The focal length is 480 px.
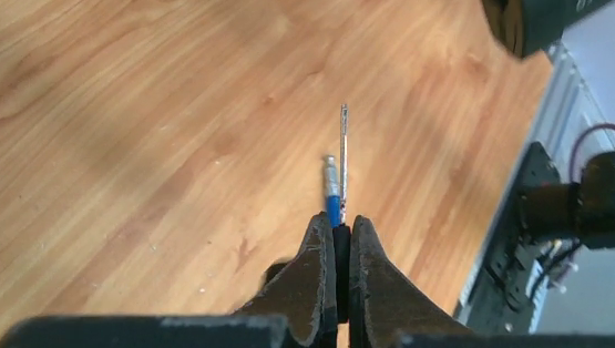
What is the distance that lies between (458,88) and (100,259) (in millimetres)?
386

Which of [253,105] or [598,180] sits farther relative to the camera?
[598,180]

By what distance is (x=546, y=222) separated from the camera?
19.50 inches

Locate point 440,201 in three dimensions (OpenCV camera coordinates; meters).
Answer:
(0.130, 0.026, 0.457)

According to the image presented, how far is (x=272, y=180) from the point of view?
348mm

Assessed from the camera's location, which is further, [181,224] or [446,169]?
[446,169]

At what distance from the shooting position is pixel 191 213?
0.31 meters

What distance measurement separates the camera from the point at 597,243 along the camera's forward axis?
451 millimetres

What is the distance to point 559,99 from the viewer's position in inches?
25.51

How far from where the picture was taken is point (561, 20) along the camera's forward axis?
0.476 ft

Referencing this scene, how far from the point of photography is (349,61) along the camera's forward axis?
1.360ft

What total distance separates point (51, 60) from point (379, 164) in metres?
0.25

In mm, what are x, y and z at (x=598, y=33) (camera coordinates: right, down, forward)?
(420, -202, 652)

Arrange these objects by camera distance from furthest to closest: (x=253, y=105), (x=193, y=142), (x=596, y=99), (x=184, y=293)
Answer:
(x=596, y=99)
(x=253, y=105)
(x=193, y=142)
(x=184, y=293)

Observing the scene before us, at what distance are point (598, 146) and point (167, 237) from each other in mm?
675

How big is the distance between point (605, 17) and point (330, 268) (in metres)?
0.71

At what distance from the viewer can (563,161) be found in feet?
2.04

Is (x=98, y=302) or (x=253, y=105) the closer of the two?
(x=98, y=302)

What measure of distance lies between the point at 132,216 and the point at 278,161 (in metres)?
0.11

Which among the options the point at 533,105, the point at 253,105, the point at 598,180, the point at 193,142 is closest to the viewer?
the point at 193,142

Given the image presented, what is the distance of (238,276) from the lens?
0.32m

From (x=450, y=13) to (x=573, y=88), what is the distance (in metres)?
0.29

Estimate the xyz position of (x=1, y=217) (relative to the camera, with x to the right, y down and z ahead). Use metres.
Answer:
(-0.152, 0.022, 0.252)
